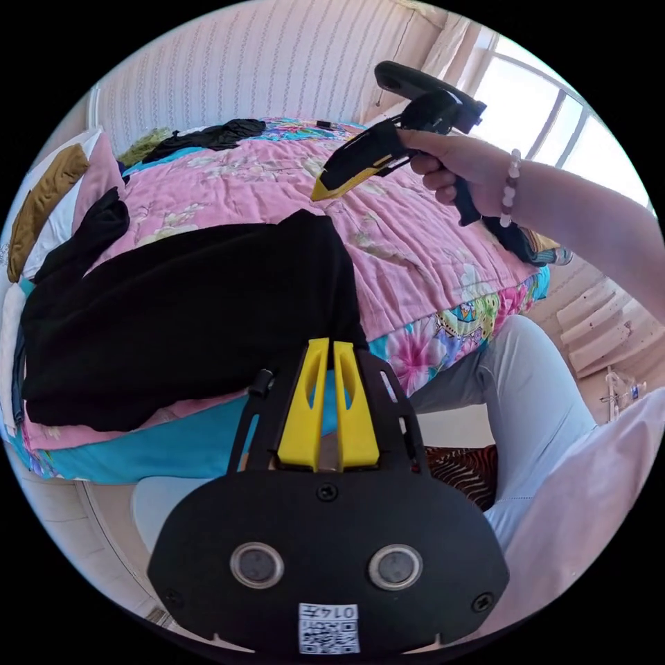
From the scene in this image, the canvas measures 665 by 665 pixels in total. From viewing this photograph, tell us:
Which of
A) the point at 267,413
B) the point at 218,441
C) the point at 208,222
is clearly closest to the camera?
the point at 267,413

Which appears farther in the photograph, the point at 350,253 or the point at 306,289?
the point at 350,253

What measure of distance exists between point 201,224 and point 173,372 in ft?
0.752

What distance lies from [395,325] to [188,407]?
0.251 metres

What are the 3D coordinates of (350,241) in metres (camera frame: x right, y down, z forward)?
(0.025, -0.148, 0.275)

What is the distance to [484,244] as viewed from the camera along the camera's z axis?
15.38 inches

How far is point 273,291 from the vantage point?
0.172 m

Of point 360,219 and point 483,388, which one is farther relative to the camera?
point 483,388

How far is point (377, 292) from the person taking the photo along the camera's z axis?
0.239 meters

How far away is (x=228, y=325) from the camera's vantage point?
15.4 centimetres

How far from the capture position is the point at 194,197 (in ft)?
0.861

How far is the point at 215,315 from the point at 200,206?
269 millimetres

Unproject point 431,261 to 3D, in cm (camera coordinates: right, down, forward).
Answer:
(16.1, -12.8, 28.4)

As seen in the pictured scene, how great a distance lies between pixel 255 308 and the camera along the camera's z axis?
16.6cm

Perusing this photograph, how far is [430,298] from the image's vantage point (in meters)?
0.265

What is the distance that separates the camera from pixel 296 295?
0.178 metres

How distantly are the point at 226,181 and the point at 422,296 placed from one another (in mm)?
477

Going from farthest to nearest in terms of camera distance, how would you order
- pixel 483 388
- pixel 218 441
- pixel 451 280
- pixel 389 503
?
pixel 483 388 > pixel 451 280 > pixel 218 441 > pixel 389 503

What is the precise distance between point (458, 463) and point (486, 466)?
55 mm

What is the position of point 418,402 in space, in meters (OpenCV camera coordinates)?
(0.293, 0.218, 0.621)

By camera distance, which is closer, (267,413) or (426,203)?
(267,413)

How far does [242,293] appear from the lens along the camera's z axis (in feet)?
0.531

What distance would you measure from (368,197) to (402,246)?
165 millimetres
